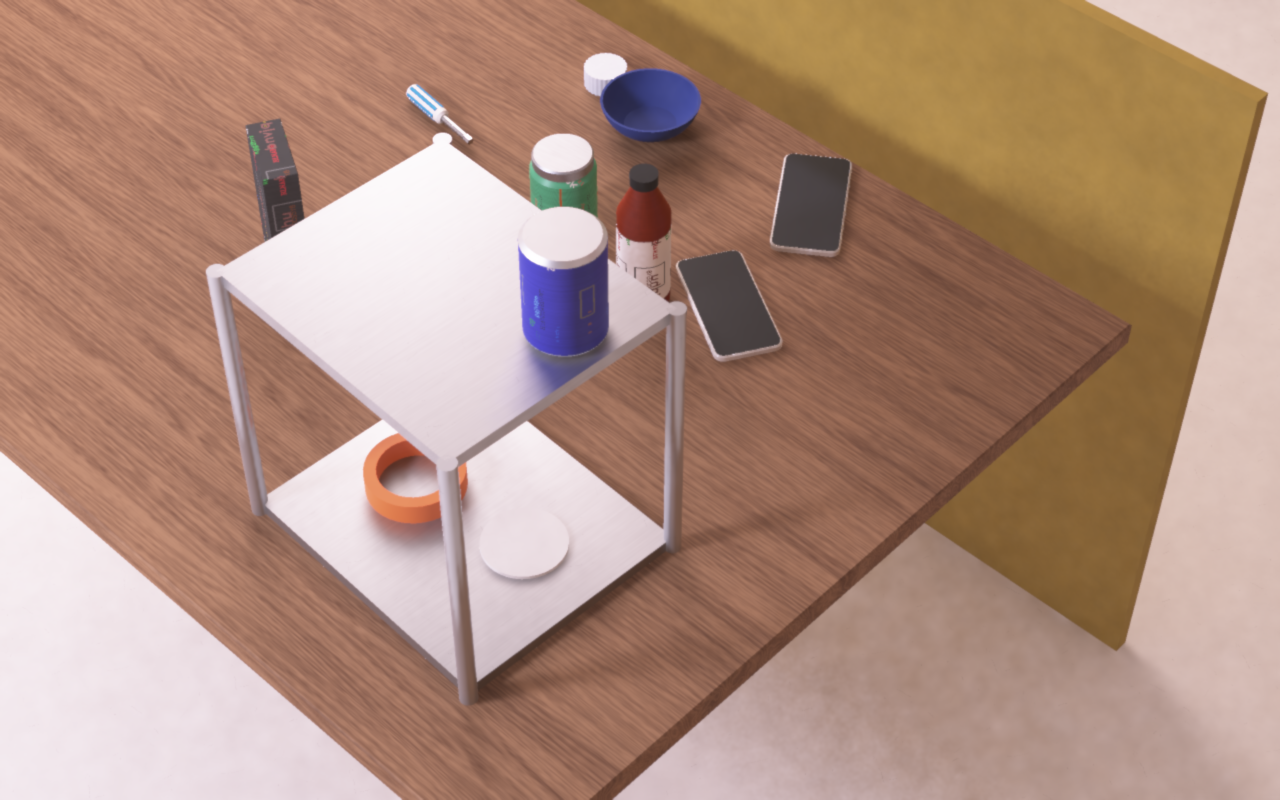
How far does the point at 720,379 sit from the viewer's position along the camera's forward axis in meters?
2.312

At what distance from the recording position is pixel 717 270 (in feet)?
7.919

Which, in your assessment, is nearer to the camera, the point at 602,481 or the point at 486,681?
the point at 486,681

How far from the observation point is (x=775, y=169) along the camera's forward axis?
254.1 cm

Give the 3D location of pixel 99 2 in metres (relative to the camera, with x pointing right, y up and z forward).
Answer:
(-0.668, 0.491, 2.756)

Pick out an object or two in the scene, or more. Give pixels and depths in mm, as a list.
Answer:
- phone [811, 205]: 2486 mm
- cap [602, 71]: 2623 mm

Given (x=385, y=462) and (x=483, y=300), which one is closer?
(x=483, y=300)

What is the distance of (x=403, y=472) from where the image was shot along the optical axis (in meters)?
2.205

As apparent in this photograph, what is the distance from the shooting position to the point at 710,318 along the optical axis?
7.752ft

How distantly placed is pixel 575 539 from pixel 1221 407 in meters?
1.439

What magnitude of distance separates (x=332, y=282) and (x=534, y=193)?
49.7cm

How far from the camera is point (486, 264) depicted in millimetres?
1963

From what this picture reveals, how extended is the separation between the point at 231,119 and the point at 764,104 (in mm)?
684

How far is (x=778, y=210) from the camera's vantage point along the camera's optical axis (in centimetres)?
248.1

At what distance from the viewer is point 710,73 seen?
289.4 centimetres

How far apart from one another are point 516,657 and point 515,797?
14.8cm

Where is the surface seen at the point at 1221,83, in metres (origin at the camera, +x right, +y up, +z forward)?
(0.599, 0.326, 2.298)

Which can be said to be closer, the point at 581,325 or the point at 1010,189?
the point at 581,325
